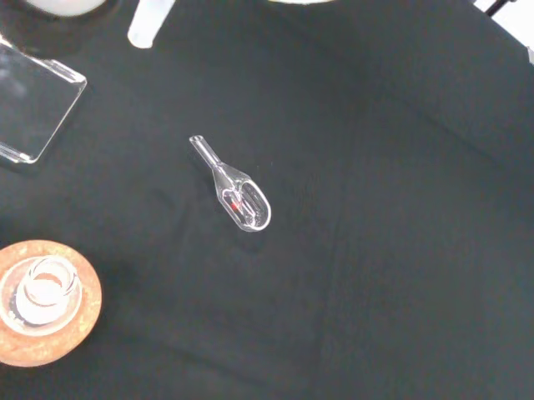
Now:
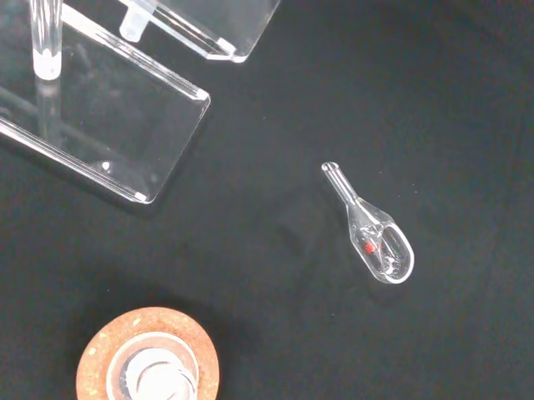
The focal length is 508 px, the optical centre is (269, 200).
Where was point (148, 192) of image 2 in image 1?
[31, 152]
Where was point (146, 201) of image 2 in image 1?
[30, 160]
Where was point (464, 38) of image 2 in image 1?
[304, 47]
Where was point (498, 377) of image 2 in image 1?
[348, 308]
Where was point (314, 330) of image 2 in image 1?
[188, 270]
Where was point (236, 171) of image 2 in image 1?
[113, 140]
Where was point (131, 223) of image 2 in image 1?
[16, 180]
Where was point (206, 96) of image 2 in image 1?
[83, 79]
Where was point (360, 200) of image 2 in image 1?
[223, 164]
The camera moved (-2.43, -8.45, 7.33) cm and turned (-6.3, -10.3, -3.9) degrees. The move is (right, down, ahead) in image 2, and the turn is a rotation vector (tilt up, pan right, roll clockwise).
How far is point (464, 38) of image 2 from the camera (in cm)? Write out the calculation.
Same point in image 1: (304, 47)
Lens distortion: small
Corrected for the turn = (304, 47) rotated by (6.3, 10.3, 3.9) degrees = (415, -16)
Disparity in y = -16 − 38 = -54 px
Pixels from centre = -16 − 200 = -216 px
Depth = (focal length × move down − pixels from centre × move ahead) ÷ disparity = (508 × (-8.45) − (-216) × 7.33) ÷ (-54) = (-4292.6 − (-1583.28)) ÷ (-54) = -2709.32 ÷ (-54) = 50.2 cm
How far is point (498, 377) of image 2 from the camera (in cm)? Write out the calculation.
Same point in image 1: (348, 308)
Lens distortion: small
Corrected for the turn = (348, 308) rotated by (6.3, 10.3, 3.9) degrees = (437, 262)
Disparity in y = 262 − 377 = -115 px
Pixels from centre = 262 − 200 = 62 px
Depth = (focal length × move down − pixels from centre × move ahead) ÷ disparity = (508 × (-8.45) − 62 × 7.33) ÷ (-115) = (-4292.6 − 454.46) ÷ (-115) = -4747.06 ÷ (-115) = 41.3 cm
